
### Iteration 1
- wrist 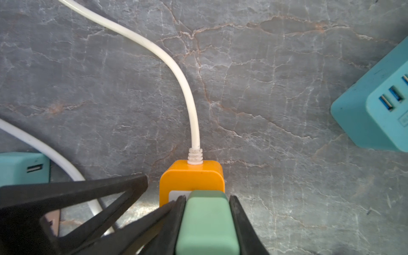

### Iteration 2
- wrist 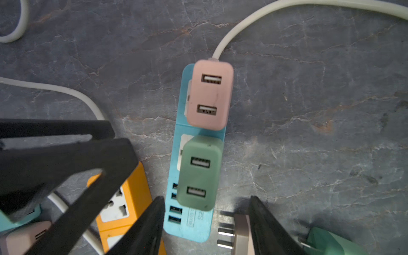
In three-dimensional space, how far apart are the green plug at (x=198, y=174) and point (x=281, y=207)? approx. 123mm
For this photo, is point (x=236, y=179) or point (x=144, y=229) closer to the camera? point (x=144, y=229)
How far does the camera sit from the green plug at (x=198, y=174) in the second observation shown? approx. 91mm
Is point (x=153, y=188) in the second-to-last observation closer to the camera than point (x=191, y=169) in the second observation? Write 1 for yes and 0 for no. 0
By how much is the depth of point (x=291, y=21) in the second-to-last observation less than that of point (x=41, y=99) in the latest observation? 59mm
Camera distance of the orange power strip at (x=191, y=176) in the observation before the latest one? approx. 105mm
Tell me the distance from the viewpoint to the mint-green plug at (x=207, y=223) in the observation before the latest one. approx. 66mm
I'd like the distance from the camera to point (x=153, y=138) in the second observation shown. approx. 176mm
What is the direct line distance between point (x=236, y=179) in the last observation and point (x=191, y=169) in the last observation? approx. 90mm
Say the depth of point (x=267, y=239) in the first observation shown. approx. 133mm
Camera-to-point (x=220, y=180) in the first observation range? approx. 104mm
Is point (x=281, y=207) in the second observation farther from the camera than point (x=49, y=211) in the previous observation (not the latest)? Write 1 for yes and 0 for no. 1
